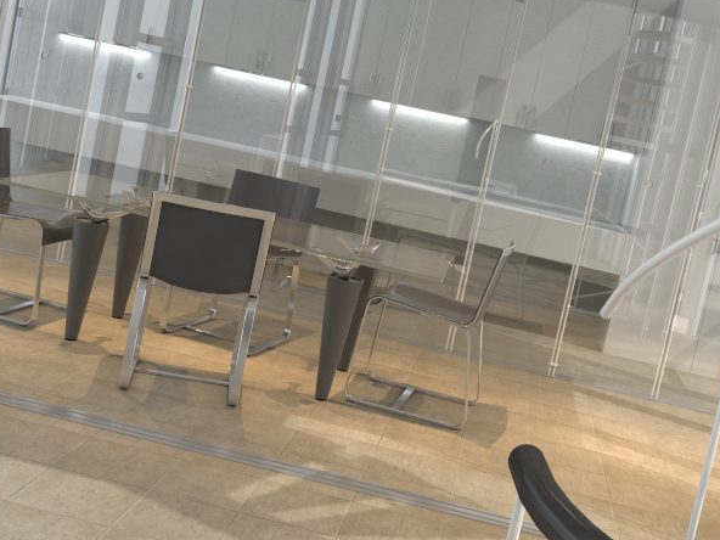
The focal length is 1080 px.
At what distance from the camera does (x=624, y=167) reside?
6.61m

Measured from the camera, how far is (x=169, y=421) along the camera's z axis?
15.2ft

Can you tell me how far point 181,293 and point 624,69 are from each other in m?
3.16

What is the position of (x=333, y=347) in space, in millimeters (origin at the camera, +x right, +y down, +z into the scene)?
(-126, 374, 5294)

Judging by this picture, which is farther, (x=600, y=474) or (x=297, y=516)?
(x=600, y=474)

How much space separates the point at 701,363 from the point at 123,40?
4.23m

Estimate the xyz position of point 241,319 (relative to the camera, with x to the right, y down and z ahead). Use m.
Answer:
(-0.60, 0.25, 5.50)

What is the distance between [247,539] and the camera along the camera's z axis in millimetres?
3657

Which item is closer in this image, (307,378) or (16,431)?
(16,431)

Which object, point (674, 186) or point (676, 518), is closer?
point (676, 518)

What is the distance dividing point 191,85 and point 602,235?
2788 millimetres

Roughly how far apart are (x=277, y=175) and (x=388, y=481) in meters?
3.00

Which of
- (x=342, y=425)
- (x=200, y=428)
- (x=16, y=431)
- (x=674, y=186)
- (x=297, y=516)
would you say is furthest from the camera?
(x=674, y=186)

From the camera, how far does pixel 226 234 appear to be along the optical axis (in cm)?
481

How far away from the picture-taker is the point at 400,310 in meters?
6.96

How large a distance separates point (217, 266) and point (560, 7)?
118 inches

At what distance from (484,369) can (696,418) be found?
1.31 m

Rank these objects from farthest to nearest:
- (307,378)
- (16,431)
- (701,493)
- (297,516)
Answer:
(307,378) → (16,431) → (297,516) → (701,493)

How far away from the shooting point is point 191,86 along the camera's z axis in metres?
6.94

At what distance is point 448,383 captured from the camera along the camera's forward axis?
6.18 m

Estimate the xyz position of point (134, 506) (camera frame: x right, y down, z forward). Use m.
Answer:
(-0.76, 0.80, 3.74)

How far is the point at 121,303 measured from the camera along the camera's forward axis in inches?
241

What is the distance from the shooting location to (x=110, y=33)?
7.02m
